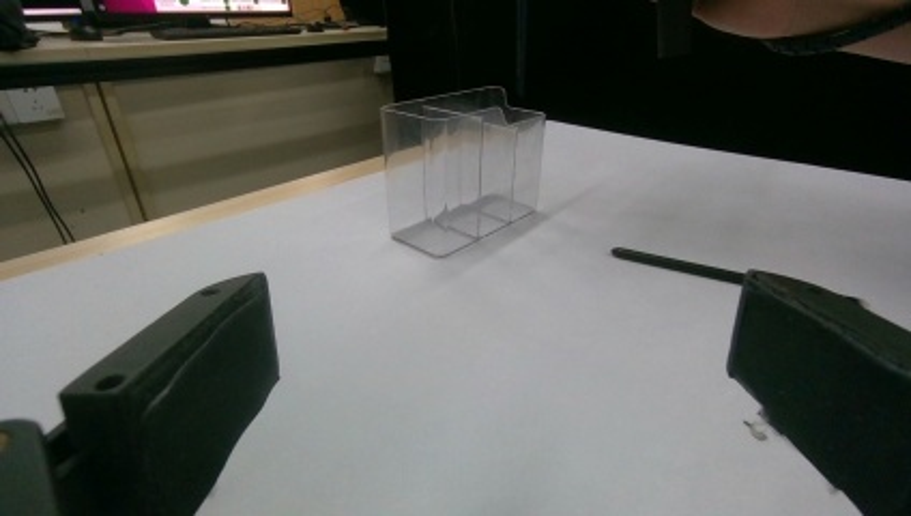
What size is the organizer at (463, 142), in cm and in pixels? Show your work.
Real size ≈ 12.4 cm
Edge pixels: (460, 93), (472, 241)
Size in pixels = √((472 - 460)² + (241 - 93)²) = 148 px
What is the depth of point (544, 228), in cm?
38.8
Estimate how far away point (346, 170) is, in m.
0.578
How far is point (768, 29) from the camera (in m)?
0.309
